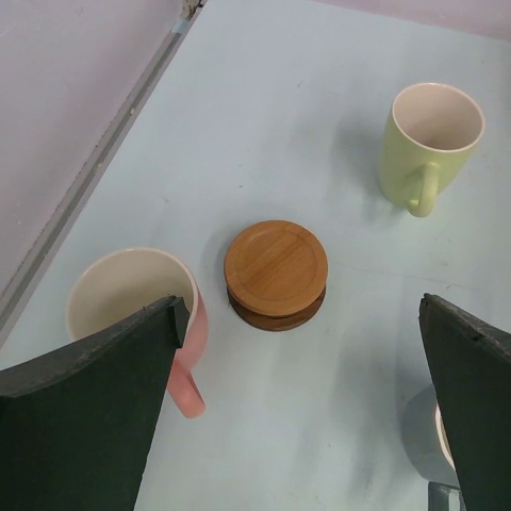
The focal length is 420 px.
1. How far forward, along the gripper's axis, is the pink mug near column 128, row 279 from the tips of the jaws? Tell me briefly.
10 centimetres ahead.
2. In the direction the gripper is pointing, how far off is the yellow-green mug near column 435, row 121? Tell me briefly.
It's 27 centimetres.
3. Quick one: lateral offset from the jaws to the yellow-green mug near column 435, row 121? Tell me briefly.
Around 13 centimetres right.
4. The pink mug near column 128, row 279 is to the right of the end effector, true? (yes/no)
No.
